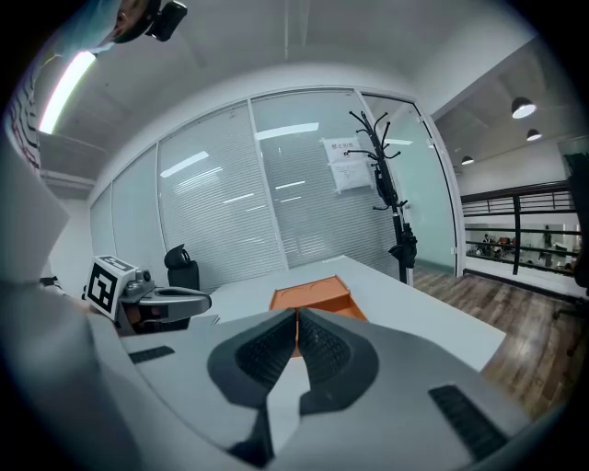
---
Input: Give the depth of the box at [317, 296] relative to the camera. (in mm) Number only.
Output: 403
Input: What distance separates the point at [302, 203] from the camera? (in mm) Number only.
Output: 1052
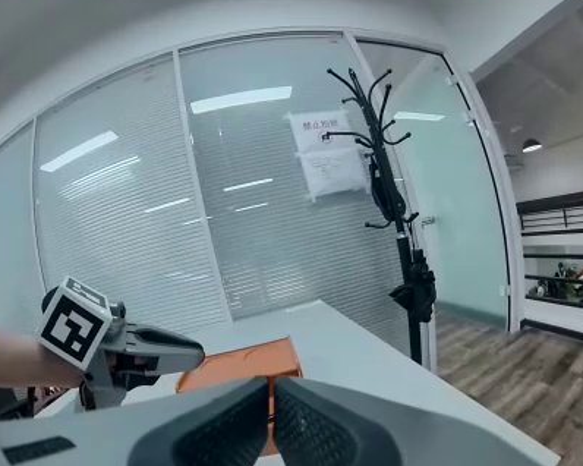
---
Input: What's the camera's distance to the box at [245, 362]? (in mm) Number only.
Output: 404
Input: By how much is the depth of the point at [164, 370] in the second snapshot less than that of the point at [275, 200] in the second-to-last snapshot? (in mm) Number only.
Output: 840
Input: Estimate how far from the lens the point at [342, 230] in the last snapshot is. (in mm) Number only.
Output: 1129
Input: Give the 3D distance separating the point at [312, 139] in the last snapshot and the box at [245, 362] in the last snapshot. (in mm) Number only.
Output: 1079
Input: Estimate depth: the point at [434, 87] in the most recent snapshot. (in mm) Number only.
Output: 1474
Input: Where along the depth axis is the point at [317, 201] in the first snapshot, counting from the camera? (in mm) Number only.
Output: 1053
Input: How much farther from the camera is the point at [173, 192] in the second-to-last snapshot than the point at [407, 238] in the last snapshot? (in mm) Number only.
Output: 148
